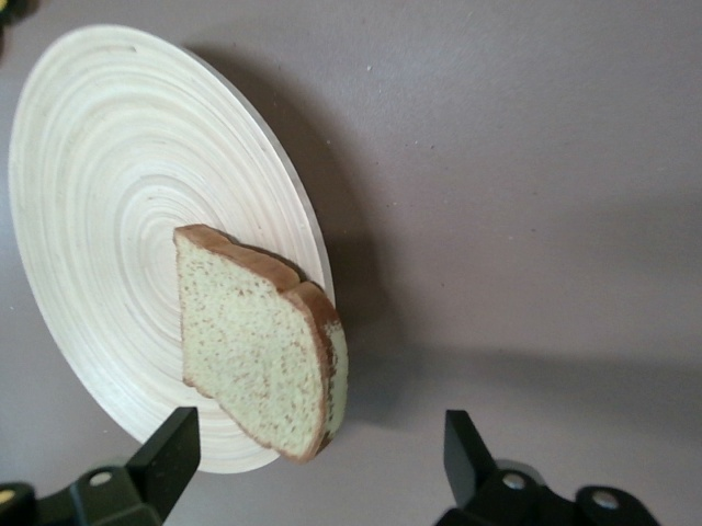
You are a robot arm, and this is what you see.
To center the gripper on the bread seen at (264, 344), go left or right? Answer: Left
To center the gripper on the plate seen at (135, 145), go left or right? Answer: Left
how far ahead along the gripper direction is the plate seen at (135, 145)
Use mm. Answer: Around 143 mm
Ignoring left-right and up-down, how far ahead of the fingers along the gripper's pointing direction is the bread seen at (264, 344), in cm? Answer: Around 7 cm
